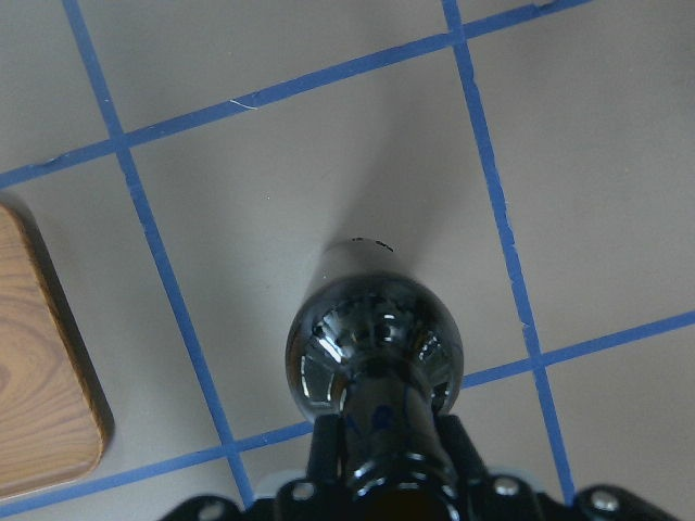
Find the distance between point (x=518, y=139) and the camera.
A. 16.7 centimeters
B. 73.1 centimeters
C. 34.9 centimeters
C
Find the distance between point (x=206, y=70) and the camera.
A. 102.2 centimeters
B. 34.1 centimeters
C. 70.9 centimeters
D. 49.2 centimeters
B
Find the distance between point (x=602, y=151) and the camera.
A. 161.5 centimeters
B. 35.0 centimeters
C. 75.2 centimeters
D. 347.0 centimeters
B
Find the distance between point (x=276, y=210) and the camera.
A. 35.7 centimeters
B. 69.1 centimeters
A
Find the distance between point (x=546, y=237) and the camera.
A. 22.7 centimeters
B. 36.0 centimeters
B
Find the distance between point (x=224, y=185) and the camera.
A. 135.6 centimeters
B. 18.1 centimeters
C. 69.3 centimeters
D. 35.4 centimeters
D
